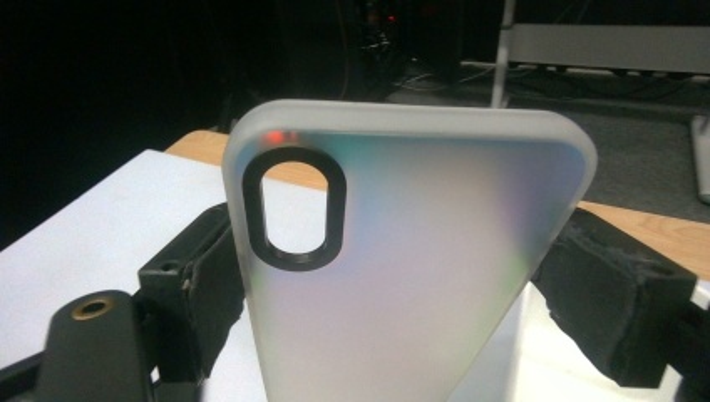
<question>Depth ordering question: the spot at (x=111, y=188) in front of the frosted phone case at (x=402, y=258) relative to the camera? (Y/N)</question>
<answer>N.</answer>
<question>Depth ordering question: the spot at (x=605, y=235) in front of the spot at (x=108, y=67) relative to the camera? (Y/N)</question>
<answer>Y.</answer>
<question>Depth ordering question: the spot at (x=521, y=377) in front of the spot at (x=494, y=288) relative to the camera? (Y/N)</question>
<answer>N.</answer>
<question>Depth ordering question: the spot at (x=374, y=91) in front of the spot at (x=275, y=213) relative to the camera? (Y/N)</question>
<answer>N.</answer>
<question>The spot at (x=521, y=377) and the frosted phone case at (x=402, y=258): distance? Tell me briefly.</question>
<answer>Roughly 23.9 centimetres.</answer>
